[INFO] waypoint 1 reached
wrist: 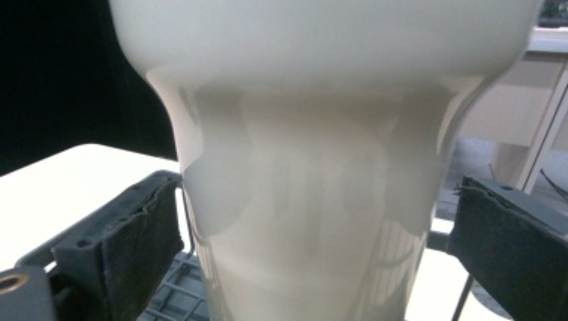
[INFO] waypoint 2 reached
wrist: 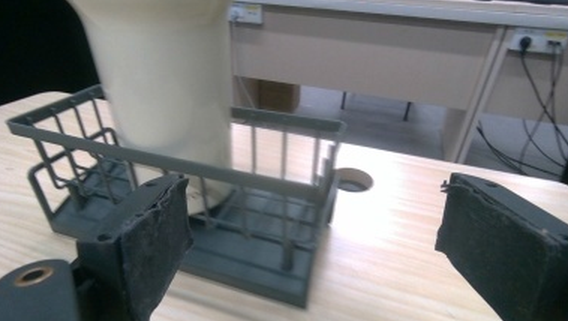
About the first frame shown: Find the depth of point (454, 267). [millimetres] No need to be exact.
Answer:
Around 277mm
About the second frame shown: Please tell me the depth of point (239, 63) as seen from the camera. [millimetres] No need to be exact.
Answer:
Around 1687mm
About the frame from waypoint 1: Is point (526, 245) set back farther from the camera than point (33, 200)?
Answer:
No
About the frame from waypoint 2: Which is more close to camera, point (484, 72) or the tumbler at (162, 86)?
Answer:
The tumbler at (162, 86)
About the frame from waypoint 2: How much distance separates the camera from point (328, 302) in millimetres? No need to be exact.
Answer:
Around 235mm
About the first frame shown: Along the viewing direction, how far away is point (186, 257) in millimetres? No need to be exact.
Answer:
Around 232mm
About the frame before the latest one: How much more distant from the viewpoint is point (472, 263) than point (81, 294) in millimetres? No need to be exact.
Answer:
Around 22mm
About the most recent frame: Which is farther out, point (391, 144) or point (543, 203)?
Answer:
Point (391, 144)
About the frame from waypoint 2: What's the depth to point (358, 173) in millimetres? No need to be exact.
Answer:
Around 389mm
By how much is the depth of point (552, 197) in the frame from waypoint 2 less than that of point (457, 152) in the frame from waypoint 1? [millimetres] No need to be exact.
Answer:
1551mm
